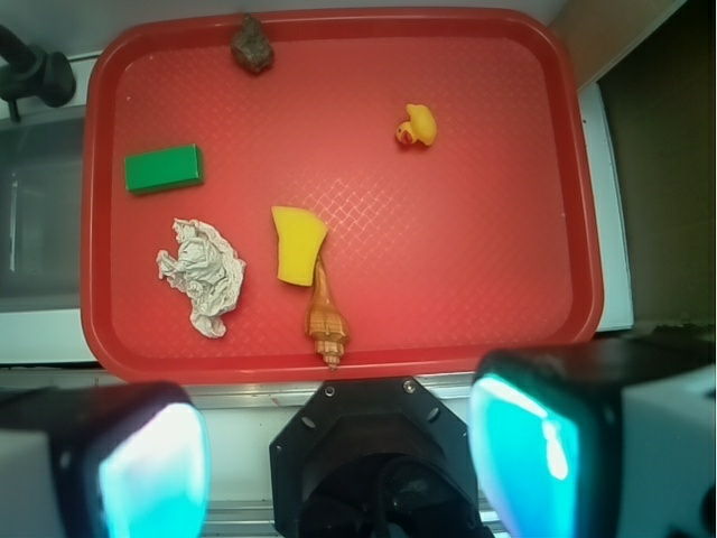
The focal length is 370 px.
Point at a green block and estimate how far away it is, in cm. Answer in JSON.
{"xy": [164, 168], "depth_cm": 30.3}
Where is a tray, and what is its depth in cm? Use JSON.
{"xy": [482, 281], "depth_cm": 30.9}
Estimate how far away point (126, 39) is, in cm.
31.1
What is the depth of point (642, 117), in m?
0.30
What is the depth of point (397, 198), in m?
0.31
